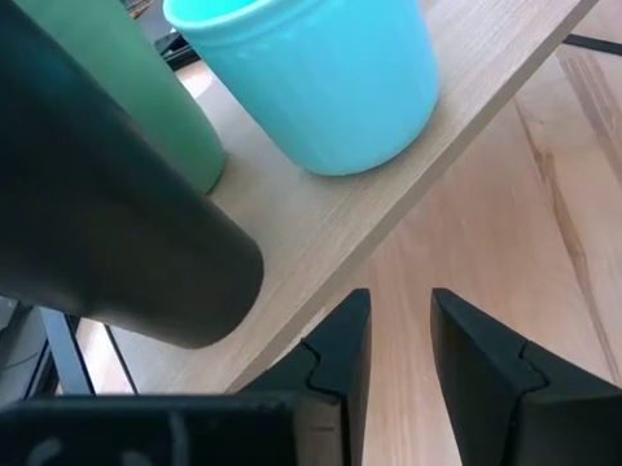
> Should the camera pan right to bring the black cup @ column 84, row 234 to the centre of the shot?
a: no
b: yes
a
> Is this statement true or false: the cyan mug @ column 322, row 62 is not to the right of the black cup?
a: true
b: false
b
